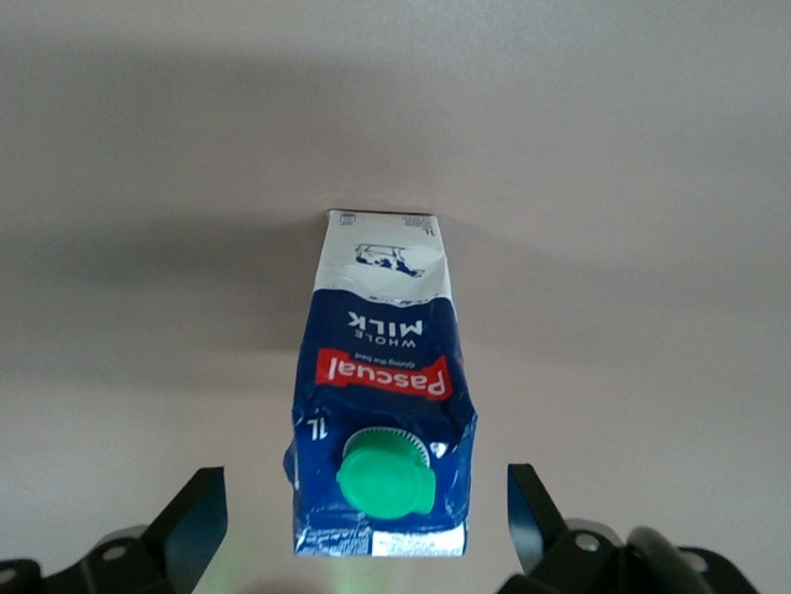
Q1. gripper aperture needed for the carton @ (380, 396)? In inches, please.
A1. 2.5 inches

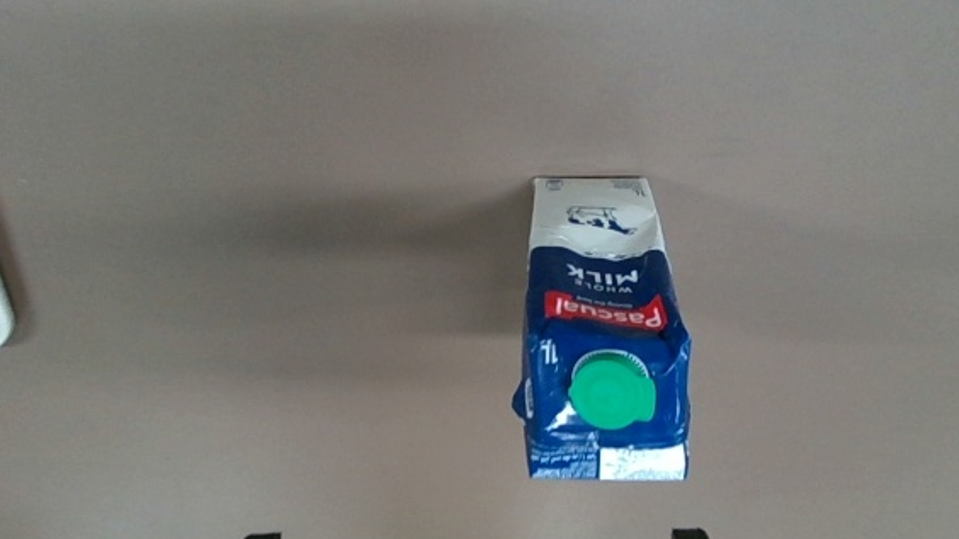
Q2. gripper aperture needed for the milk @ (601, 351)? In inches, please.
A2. 2.7 inches

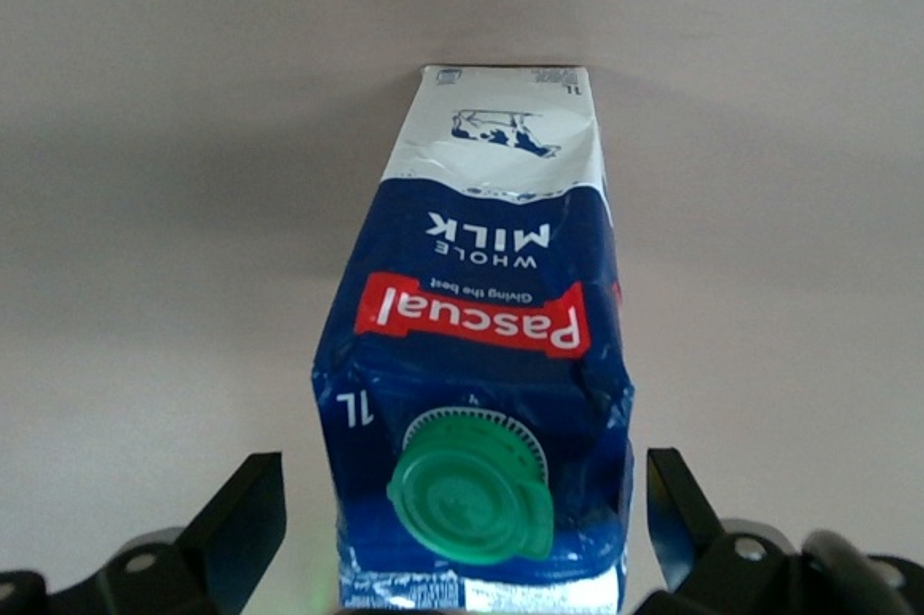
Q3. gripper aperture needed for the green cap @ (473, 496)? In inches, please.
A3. 1.3 inches

